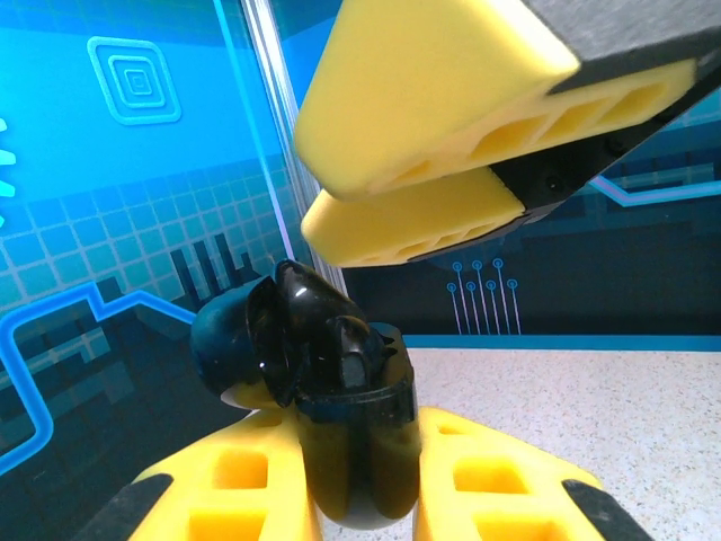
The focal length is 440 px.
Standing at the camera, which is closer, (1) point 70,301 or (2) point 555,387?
(1) point 70,301

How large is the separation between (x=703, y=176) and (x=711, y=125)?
64 mm

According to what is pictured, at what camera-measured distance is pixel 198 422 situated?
65.0cm

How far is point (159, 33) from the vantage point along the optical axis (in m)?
0.646

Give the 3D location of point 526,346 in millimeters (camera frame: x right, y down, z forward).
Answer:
(277, 128, 729)

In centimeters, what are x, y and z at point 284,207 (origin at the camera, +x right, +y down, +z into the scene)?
(-14.6, -11.9, 84.4)

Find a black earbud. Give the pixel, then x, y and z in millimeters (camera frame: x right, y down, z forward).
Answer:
(347, 344), at (-2, 13, 77)

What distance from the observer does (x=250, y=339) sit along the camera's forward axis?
80 mm

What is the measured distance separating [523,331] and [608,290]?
0.515 feet

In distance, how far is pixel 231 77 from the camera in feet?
2.490

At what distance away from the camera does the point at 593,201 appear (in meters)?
0.649

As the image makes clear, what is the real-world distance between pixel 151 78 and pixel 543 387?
2.322ft

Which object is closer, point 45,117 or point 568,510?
point 568,510

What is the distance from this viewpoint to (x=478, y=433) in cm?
8.1

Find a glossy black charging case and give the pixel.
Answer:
[361,475]

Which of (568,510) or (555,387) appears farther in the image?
(555,387)

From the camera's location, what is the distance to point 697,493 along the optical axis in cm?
39.1

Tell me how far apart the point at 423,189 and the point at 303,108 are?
0.198 ft

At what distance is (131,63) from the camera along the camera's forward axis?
606mm
